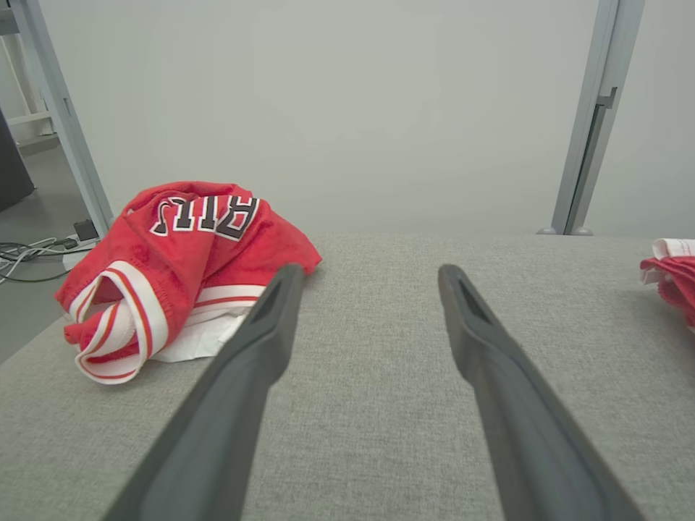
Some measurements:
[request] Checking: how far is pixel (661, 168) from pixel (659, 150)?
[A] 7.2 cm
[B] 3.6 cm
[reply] [B] 3.6 cm
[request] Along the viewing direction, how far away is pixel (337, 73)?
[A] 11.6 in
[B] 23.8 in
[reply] [B] 23.8 in
